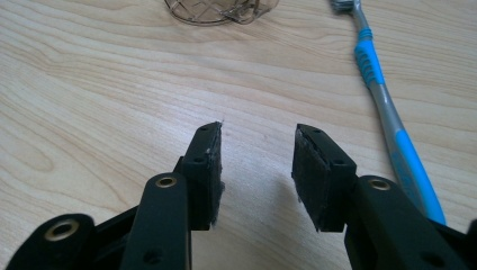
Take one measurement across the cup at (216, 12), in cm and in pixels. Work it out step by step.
Real size ≈ 6.9 cm
Opposite edges: (171, 12), (264, 12)
Apparent size = 264 − 171 = 93 px
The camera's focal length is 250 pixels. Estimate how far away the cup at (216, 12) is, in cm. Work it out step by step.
Distance from the camera = focal length × real size ÷ apparent size = 250 × 6.9 ÷ 93 = 18.5 cm
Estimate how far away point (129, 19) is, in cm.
18.4
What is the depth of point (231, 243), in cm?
10.5
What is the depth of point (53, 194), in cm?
11.7
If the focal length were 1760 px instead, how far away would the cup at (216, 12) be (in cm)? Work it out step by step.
Distance from the camera = focal length × real size ÷ apparent size = 1760 × 6.9 ÷ 93 = 130.6 cm
